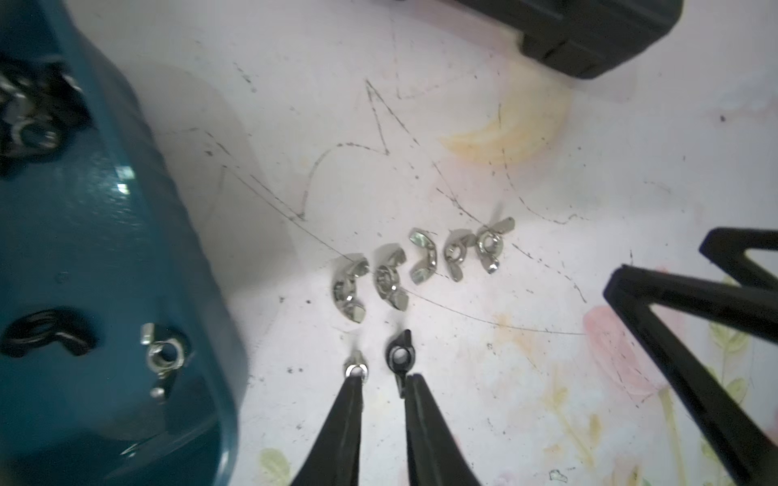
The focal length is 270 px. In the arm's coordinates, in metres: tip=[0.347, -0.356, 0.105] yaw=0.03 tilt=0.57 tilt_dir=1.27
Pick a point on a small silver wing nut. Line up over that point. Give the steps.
Small silver wing nut: pixel (356, 366)
Spot straight below the gripper: (356, 327)
Offset right in the image ≈ -0.001 m
Offset up in the image ≈ -0.024 m
Image right, in the arm's axes = (cos(yaw), sin(yaw)) = (cos(0.03), sin(0.03)) = (1.000, 0.030)
Image up, in the arm's axes = (-sin(yaw), cos(yaw)) = (-0.030, 1.000)
Move = offset right · image right + offset up · image up = -0.001 · (1.000, 0.030) + (-0.024) · (-0.030, 1.000) = (0.000, -0.024) m
Goal = tip + move = (0.347, -0.356) + (0.000, -0.024) = (0.347, -0.380) m
Distance to move = √(0.000² + (-0.024)²) = 0.024 m
Already lined up (within 0.02 m)? 0.024 ≥ 0.02, so no
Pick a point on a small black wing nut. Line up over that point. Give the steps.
Small black wing nut: pixel (401, 357)
Spot straight below the gripper: (356, 327)
Offset right in the image ≈ 0.031 m
Offset up in the image ≈ -0.021 m
Image right, in the arm's axes = (cos(yaw), sin(yaw)) = (cos(0.03), sin(0.03)) = (1.000, 0.030)
Image up, in the arm's axes = (-sin(yaw), cos(yaw)) = (-0.030, 1.000)
Move = offset right · image right + offset up · image up = 0.031 · (1.000, 0.030) + (-0.021) · (-0.030, 1.000) = (0.032, -0.020) m
Goal = tip + move = (0.347, -0.356) + (0.032, -0.020) = (0.379, -0.376) m
Distance to move = √(0.032² + (-0.020)²) = 0.038 m
Already lined up (within 0.02 m)? 0.038 ≥ 0.02, so no
